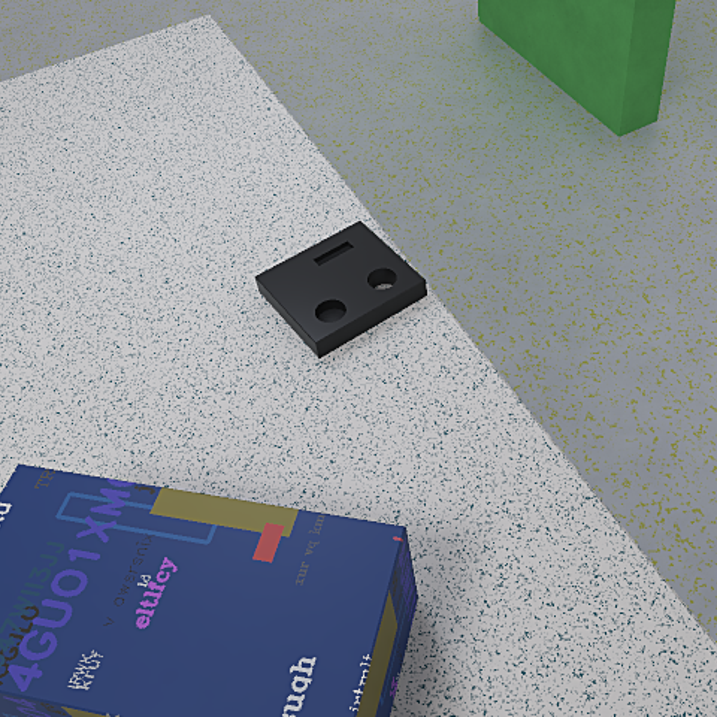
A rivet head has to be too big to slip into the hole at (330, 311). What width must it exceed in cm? 1.8 cm
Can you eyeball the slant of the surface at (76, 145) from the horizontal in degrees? 0 deg
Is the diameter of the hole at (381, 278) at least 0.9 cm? yes
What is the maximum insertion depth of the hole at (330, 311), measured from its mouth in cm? 0.8 cm
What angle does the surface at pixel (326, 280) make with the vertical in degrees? 90 deg
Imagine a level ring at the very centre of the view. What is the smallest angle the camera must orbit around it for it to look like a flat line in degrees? 49 deg
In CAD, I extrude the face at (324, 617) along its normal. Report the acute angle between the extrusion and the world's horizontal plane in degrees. 90 deg
